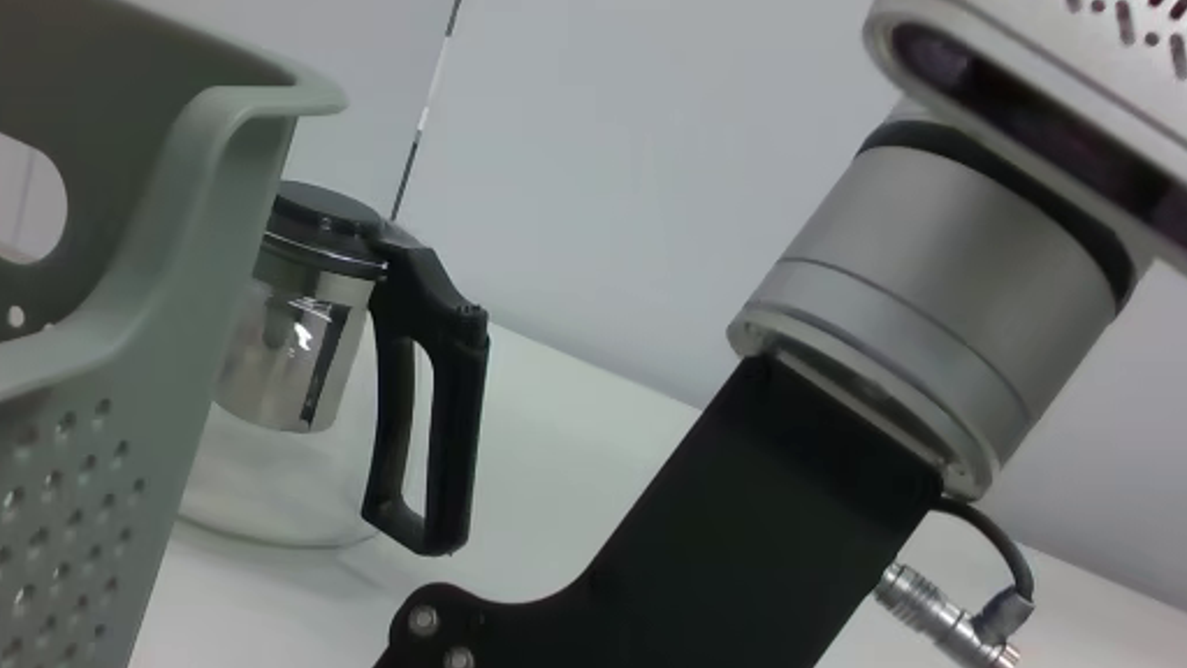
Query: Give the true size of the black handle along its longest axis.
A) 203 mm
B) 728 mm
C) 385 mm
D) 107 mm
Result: D) 107 mm
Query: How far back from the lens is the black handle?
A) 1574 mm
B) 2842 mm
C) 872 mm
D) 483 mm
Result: D) 483 mm
